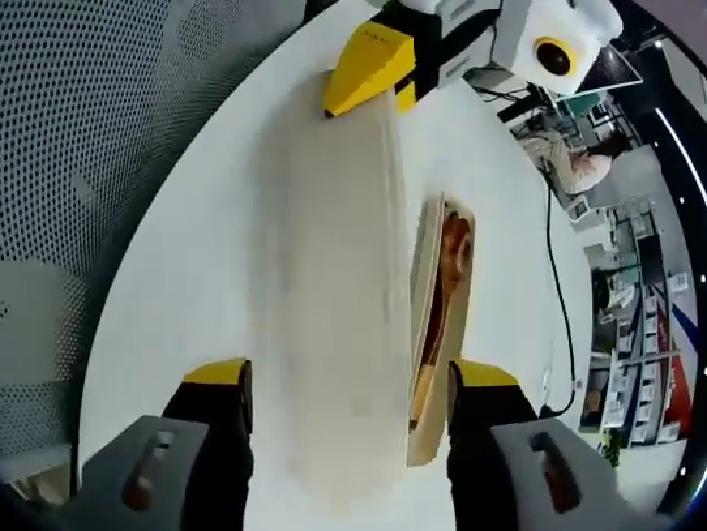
[INFO] the spot at pixel (184, 184) compared to the spot at pixel (504, 287), nearer: the spot at pixel (184, 184)
[INFO] spatial distance the spot at pixel (504, 287) to the spot at pixel (247, 247): 307 mm
[INFO] the spot at pixel (458, 121) or the spot at pixel (257, 295) in front: the spot at pixel (257, 295)
[INFO] lens-to-spot at pixel (328, 309) distance: 101 mm
